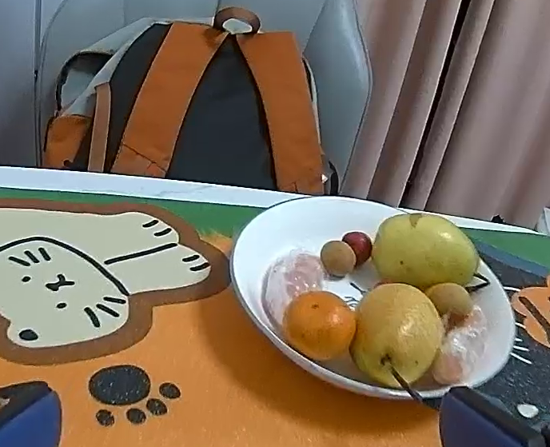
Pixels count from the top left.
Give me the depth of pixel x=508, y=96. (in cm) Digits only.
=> 166.2
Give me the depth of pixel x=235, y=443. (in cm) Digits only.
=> 31.6
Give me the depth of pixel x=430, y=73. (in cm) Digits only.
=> 157.9
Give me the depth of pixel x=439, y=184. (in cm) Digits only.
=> 182.0
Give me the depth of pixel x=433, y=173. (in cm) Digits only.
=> 178.2
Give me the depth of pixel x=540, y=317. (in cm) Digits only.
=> 46.9
